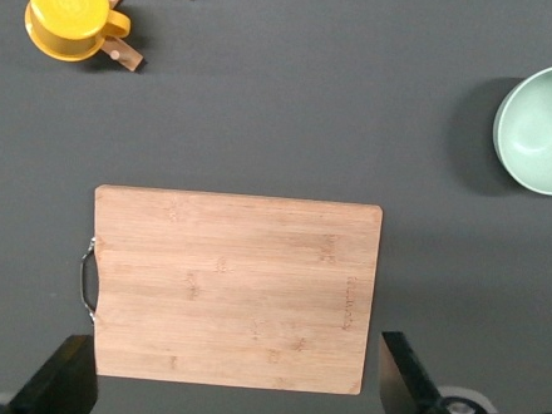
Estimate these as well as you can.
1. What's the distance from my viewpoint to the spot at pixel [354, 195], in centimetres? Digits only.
56.7
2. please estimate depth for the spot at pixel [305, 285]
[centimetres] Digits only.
57.9
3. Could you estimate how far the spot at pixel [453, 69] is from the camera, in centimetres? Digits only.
53.5
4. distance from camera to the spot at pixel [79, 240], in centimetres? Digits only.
58.0
